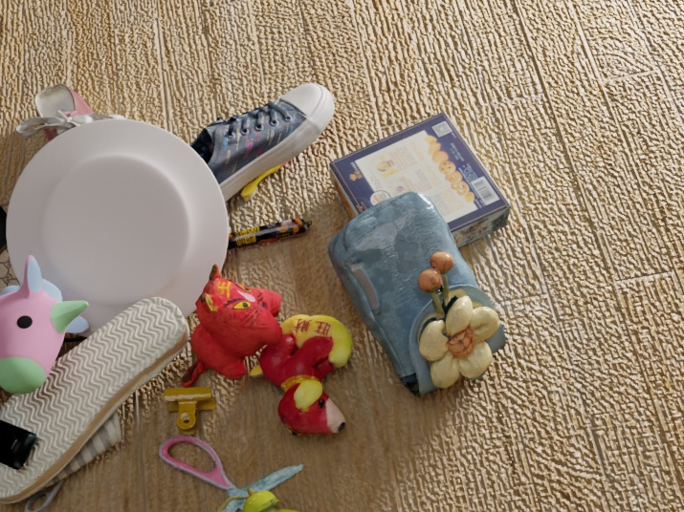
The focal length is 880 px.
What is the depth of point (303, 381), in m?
0.851
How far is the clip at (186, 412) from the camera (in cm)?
90.7
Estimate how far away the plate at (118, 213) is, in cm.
95.0
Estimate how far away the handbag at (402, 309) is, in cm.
84.4
